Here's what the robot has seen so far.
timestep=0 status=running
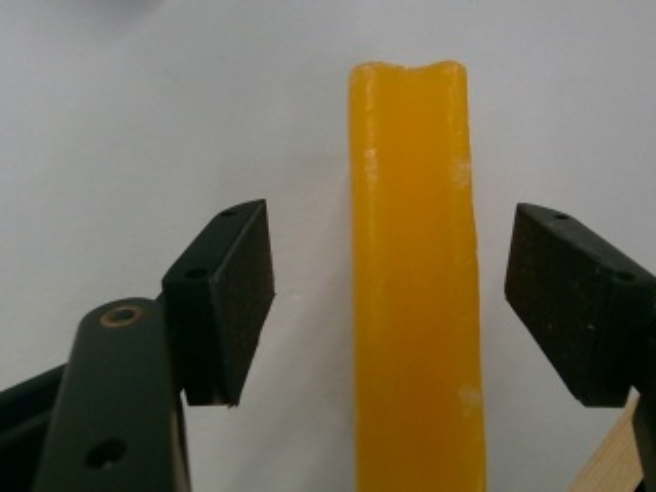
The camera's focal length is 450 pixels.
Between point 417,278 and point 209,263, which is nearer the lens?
point 209,263
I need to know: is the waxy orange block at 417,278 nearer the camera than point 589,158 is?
yep
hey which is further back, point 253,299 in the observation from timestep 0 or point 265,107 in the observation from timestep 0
point 265,107 in the observation from timestep 0
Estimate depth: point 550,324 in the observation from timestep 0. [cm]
8.9 cm
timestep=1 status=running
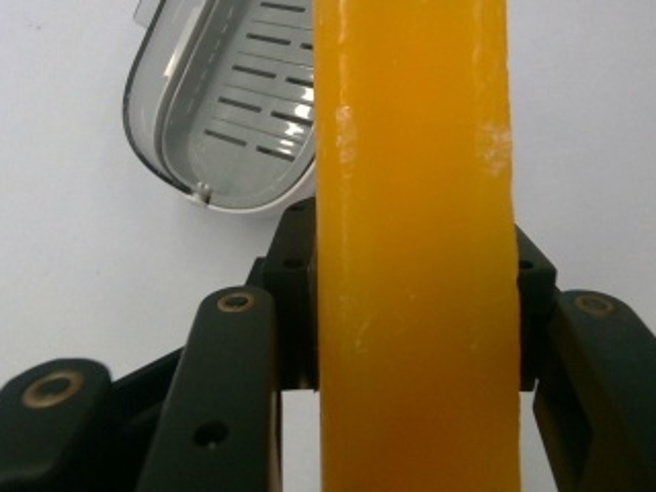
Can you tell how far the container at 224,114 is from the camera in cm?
20.4 cm
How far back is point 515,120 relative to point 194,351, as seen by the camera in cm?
14.6 cm
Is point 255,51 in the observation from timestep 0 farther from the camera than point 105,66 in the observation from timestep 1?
nope
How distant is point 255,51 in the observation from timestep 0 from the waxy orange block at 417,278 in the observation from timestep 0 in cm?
12.9 cm
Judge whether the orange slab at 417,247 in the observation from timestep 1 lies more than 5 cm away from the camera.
yep
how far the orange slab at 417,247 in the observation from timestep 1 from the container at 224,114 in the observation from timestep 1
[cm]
15.7 cm
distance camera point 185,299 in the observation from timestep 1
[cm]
23.4 cm
